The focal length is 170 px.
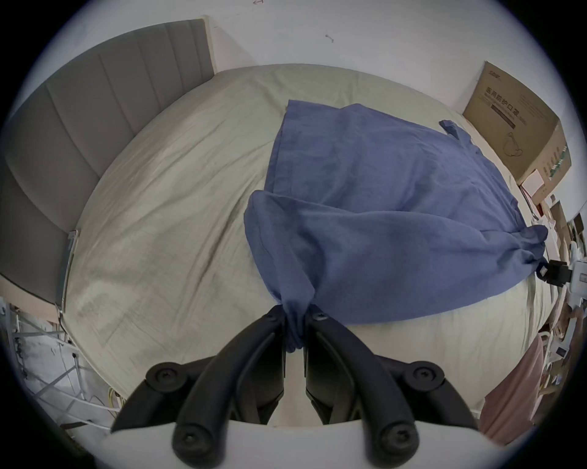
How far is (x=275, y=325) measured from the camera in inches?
3.23

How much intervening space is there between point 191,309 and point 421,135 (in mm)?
456

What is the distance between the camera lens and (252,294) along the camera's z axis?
0.450 ft

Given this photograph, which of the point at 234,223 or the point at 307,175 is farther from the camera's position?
the point at 307,175

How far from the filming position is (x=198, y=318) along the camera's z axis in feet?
0.41

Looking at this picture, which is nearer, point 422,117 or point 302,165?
point 302,165

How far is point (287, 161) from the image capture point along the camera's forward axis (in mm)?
203

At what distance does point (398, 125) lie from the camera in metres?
0.26

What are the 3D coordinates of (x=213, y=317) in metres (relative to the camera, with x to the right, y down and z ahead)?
(-0.068, 0.069, 0.127)

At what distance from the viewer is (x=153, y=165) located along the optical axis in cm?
21.7

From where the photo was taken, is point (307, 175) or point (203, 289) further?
point (307, 175)

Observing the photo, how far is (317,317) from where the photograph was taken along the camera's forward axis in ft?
0.29

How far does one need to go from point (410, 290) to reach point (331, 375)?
0.443ft

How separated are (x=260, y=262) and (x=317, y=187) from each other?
0.335 ft

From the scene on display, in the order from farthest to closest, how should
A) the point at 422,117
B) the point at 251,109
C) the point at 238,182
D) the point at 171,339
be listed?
the point at 422,117 → the point at 251,109 → the point at 238,182 → the point at 171,339

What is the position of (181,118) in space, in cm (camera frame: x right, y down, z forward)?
(-26.7, -27.9, 29.5)

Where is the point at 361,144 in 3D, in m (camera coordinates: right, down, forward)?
(0.099, -0.134, 0.221)

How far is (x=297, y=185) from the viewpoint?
186 mm

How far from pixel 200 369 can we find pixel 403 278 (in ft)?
0.59

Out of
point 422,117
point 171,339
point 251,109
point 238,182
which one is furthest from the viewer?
point 422,117

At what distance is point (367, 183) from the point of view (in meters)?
0.19

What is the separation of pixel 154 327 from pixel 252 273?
0.381 feet

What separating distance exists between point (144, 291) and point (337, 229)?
0.21 metres
